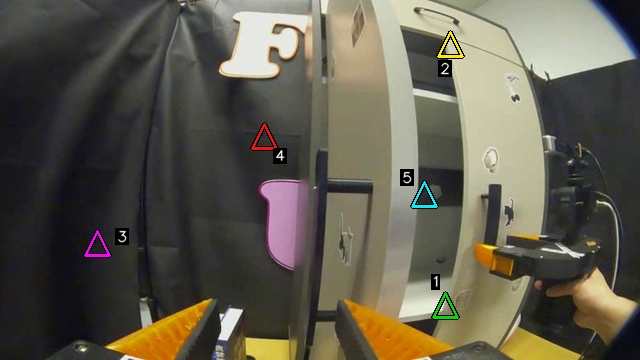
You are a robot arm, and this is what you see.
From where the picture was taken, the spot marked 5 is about 673 mm away.
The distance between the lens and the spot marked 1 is 378 mm.
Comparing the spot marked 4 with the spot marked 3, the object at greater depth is the spot marked 4.
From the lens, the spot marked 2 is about 397 mm away.
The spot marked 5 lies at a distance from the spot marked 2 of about 438 mm.
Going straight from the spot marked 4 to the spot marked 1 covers 620 mm.
